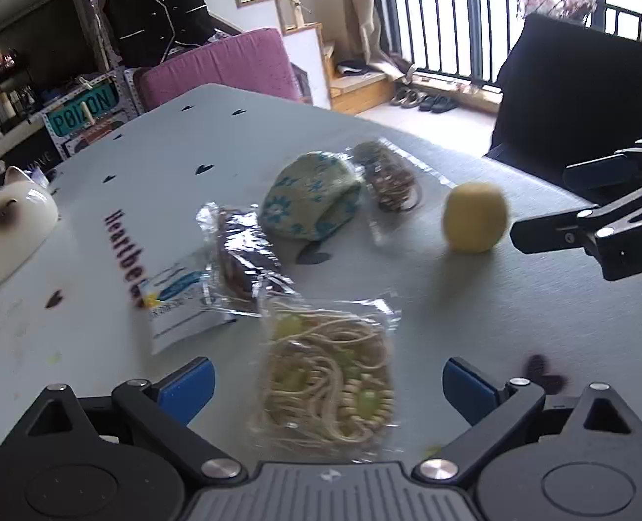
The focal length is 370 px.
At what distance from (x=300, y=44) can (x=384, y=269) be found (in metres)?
2.05

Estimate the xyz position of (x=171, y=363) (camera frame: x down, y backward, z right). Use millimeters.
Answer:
(72, -239, -106)

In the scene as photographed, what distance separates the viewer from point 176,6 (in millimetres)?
1326

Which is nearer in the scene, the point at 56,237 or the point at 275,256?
the point at 275,256

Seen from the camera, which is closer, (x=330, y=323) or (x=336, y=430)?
(x=336, y=430)

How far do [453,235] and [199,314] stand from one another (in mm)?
193

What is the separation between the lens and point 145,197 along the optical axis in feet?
1.46

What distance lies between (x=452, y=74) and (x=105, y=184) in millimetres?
2528

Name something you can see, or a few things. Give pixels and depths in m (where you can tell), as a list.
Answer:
- pink cushion [222, 66]: 1.528 m
- white printed packet [180, 305]: 0.267 m
- light table [553, 334]: 0.197 m
- white cat-shaped ceramic holder [4, 223]
- blue-flowered fabric pouch [310, 201]: 0.300 m
- black chair [577, 89]: 0.737 m

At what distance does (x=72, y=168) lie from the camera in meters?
0.65

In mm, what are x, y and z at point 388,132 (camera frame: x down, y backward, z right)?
(-162, -442, 85)

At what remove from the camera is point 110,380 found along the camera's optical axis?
0.776ft

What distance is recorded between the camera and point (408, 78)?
2442 millimetres

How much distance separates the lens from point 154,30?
4.377 feet

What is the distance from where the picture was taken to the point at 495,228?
0.25m

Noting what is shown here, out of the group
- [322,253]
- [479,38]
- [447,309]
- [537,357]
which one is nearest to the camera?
[537,357]

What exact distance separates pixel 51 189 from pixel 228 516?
795mm

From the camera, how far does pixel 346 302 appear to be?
250 mm
